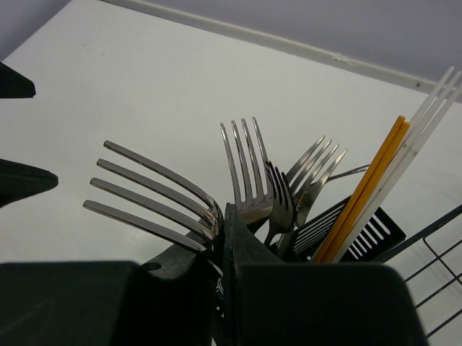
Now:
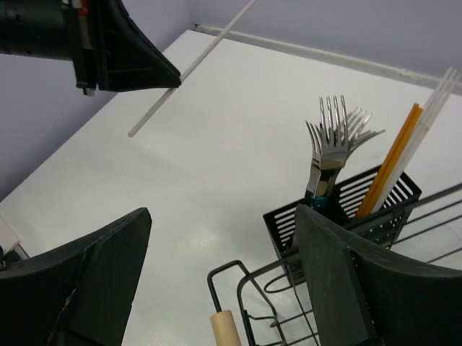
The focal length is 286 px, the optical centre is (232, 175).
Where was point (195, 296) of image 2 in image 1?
out of view
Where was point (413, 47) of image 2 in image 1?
[350, 29]
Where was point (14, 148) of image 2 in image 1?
out of view
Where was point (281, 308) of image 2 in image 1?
out of view
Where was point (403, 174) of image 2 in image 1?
[378, 209]
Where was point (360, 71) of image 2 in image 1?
[294, 55]
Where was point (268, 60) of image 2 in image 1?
[187, 40]
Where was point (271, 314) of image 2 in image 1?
out of view
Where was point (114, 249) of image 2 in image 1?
on the gripper
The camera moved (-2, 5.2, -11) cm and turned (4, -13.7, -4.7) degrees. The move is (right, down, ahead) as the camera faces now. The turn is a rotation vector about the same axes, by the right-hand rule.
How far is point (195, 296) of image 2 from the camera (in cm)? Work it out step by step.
Match in image 1: out of view, so can't triangulate
Estimated depth ≈ 43.5 cm
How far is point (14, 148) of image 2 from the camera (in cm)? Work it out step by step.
Match in image 1: out of view, so can't triangulate
Estimated depth ≈ 66.1 cm
